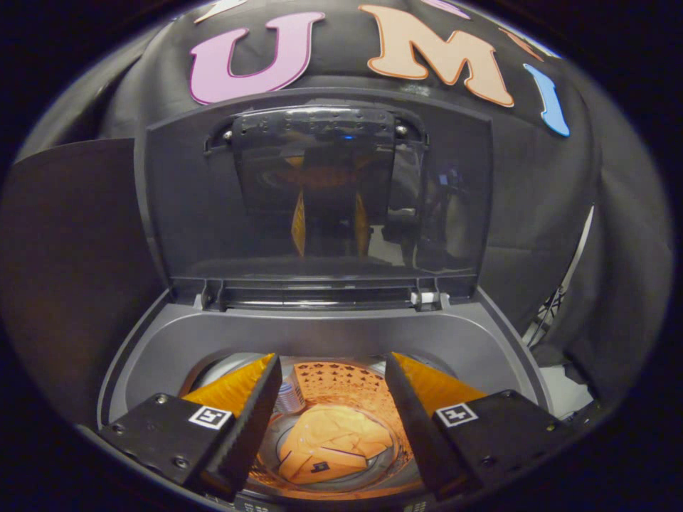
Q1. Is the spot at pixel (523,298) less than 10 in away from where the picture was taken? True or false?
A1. False

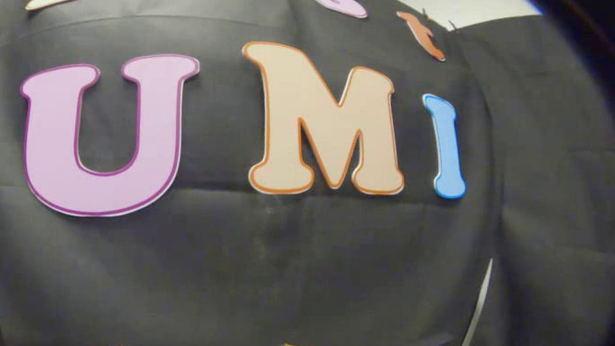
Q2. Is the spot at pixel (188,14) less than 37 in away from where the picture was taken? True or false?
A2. True

